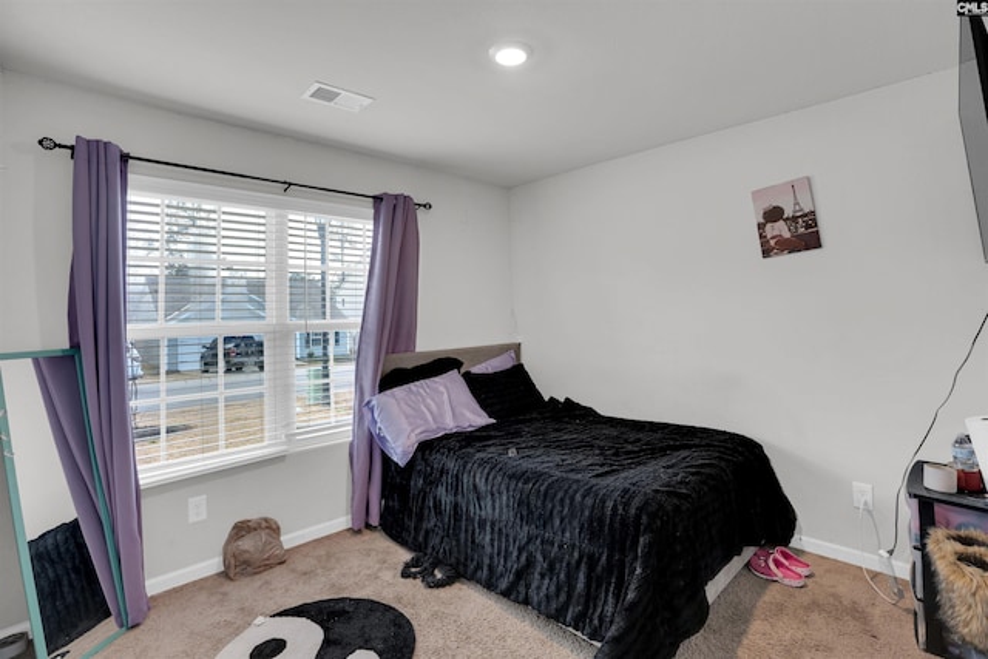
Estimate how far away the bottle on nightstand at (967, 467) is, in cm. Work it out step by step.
Edges: (958, 434), (978, 494)
Real span across the line of sight ~ 24.1 cm
Apparent span = sqrt((978 - 958)**2 + (494 - 434)**2) = 63 px
Focal length ~ 490 px
Distance from the camera = focal length * real span / apparent span = 490 * 24.1 / 63 = 187.4 cm
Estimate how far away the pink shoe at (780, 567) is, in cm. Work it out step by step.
Edges: (749, 558), (807, 579)
Real span across the line of sight ~ 29.0 cm
Apparent span = sqrt((807 - 749)**2 + (579 - 558)**2) = 62 px
Distance from the camera = focal length * real span / apparent span = 490 * 29.0 / 62 = 229.2 cm
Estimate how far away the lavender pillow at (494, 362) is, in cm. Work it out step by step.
Edges: (468, 371), (515, 351)
Real span across the line of sight ~ 37.7 cm
Apparent span = sqrt((515 - 468)**2 + (371 - 351)**2) = 51 px
Distance from the camera = focal length * real span / apparent span = 490 * 37.7 / 51 = 362.2 cm
